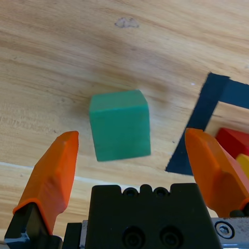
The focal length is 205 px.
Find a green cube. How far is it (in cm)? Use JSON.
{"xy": [119, 125], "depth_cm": 13.9}
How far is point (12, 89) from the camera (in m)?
0.164
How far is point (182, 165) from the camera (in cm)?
20.7
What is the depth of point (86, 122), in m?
0.180
